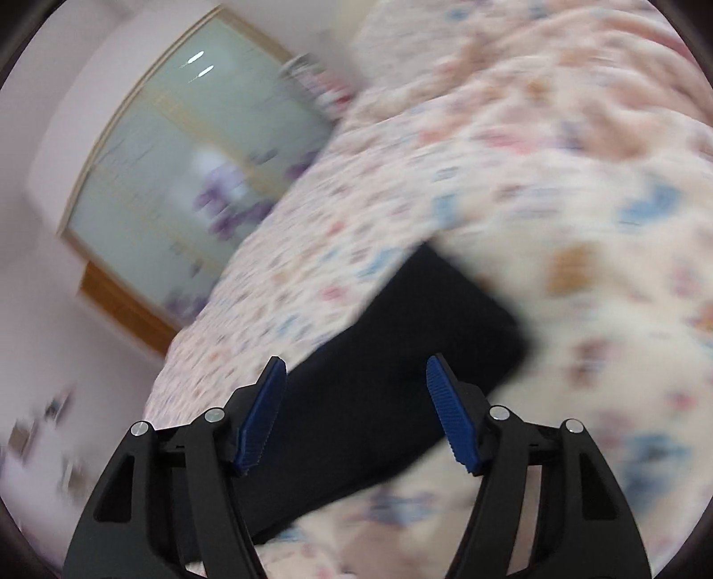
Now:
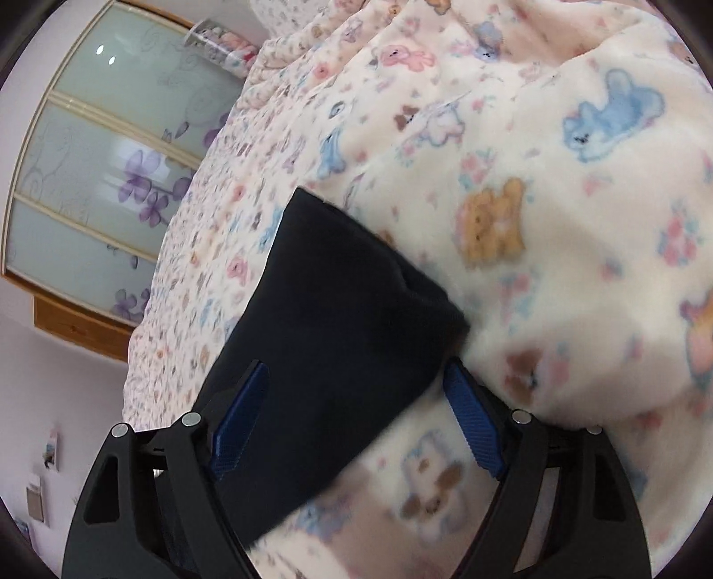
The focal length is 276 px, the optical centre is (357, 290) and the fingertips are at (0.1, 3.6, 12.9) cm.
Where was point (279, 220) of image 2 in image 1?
[388, 260]
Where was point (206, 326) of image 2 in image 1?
[285, 337]
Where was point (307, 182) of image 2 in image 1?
[421, 233]
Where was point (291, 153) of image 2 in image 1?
[401, 203]
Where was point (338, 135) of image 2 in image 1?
[452, 197]
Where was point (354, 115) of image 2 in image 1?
[469, 182]
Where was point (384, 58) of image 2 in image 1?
[491, 139]
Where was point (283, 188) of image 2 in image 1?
[392, 233]
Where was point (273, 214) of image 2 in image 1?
[379, 252]
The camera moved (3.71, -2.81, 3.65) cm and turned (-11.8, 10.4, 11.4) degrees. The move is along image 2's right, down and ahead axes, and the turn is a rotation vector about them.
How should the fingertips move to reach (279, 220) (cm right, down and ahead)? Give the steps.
Match in image 1: (388, 260)
Lens distortion: too large to triangulate
Depth by eye ~ 22.8 cm
Right of the camera ~ -6.9 cm
Down from the camera ~ -6.1 cm
Offset = (right, down, depth) - fingertips = (-6.9, -6.1, 22.8) - (0.1, 3.6, 12.9) = (-7.0, -9.7, 9.9) cm
Between the fingers? no
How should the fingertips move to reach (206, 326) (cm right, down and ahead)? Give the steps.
Match in image 1: (285, 337)
Lens distortion: too large to triangulate
Depth by eye ~ 30.0 cm
Right of the camera ~ -18.6 cm
Down from the camera ~ 4.4 cm
Offset = (right, down, depth) - fingertips = (-18.6, 4.4, 30.0) - (0.1, 3.6, 12.9) = (-18.7, 0.8, 17.1) cm
Between the fingers? no
